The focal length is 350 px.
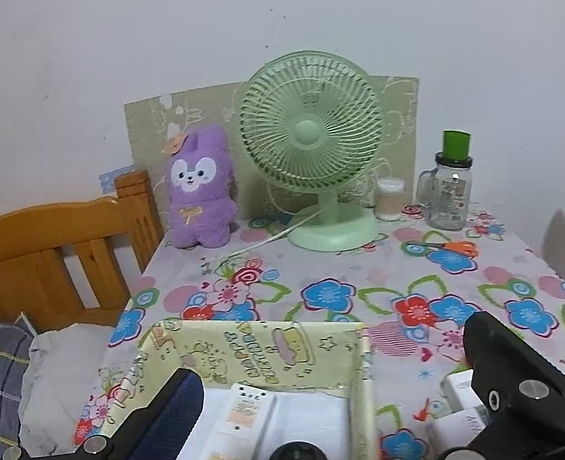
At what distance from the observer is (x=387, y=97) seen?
0.633 meters

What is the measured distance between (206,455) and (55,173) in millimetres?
713

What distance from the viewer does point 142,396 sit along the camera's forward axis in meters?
0.247

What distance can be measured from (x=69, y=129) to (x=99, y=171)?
125 millimetres

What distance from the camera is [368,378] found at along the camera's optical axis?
0.721ft

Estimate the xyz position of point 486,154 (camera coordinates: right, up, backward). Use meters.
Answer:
(0.456, 0.188, -0.677)

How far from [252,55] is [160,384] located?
568 mm

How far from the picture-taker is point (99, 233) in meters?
0.695

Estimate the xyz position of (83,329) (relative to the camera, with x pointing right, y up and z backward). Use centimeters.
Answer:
(-38.2, -16.8, -55.0)

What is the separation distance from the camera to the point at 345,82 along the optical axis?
0.427 m

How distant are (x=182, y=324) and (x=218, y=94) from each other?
1.567 ft

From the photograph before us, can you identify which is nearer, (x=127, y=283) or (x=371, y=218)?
(x=371, y=218)

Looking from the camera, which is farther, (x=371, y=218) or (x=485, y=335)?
(x=371, y=218)

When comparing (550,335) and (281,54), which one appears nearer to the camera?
(550,335)

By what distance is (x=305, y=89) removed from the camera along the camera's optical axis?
0.437m

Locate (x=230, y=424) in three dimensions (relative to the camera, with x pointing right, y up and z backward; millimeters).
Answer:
(-52, -169, -269)

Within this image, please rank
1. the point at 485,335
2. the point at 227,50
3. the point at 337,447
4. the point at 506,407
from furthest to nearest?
the point at 227,50, the point at 337,447, the point at 485,335, the point at 506,407

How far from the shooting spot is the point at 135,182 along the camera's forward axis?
647 mm

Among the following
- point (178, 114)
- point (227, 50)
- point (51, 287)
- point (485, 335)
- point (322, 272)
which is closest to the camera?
point (485, 335)

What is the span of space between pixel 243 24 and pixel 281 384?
602 mm

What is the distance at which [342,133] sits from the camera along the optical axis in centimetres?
45.3

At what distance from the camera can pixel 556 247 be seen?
0.783 metres

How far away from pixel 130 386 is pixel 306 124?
1.207ft
